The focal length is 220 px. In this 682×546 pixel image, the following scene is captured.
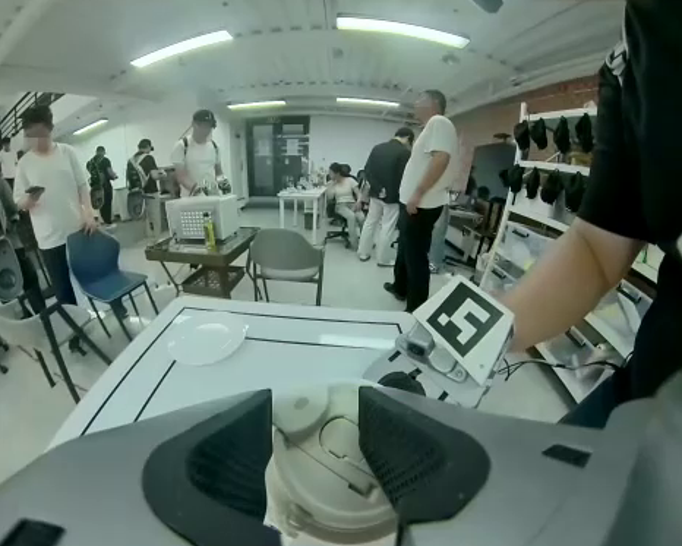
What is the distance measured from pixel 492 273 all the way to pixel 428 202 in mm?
1427

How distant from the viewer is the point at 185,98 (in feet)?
12.288

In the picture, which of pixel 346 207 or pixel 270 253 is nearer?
pixel 270 253

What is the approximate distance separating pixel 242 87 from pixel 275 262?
5873 mm

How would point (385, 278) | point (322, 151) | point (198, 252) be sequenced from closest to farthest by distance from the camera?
1. point (198, 252)
2. point (385, 278)
3. point (322, 151)

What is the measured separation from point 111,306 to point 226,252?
1.026 meters

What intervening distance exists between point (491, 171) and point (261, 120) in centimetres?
666.6

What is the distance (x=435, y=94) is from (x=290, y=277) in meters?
2.042

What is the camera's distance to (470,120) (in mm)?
4203

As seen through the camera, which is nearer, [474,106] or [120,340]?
[120,340]

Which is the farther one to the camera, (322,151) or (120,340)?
(322,151)

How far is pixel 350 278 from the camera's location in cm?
312.1

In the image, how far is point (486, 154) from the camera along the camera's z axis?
10.222 ft

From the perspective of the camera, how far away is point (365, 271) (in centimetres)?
337.0

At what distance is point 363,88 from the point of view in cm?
479.6

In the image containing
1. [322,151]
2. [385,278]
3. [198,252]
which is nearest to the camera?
[198,252]

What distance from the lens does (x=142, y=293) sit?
2065mm

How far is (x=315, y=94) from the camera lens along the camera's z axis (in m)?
4.974

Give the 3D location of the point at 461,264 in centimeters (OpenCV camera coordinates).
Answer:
(221.9, -17.9, 385.4)

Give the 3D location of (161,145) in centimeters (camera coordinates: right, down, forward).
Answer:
(-428.4, -324.1, 401.0)

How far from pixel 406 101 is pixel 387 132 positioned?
1.471 meters

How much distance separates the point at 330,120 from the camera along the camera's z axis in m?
6.265

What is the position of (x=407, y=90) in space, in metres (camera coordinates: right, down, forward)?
(1.762, -4.617, 4.677)
